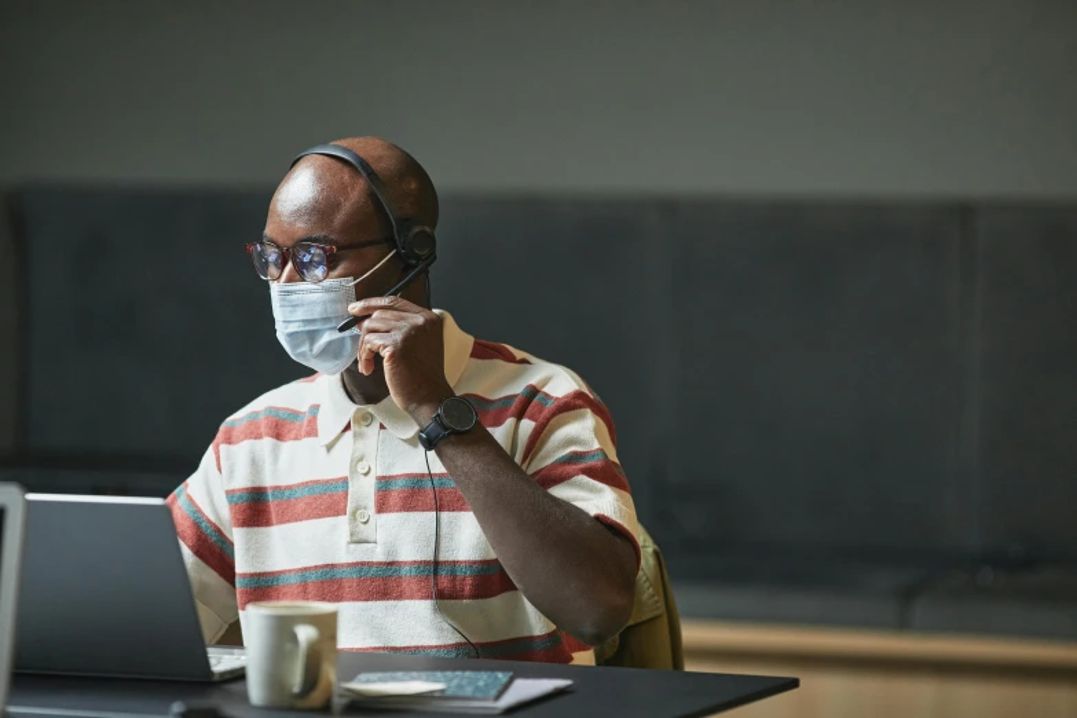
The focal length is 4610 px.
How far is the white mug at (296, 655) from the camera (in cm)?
494.1
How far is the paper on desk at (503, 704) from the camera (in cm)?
497.6
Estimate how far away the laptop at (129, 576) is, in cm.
505.7
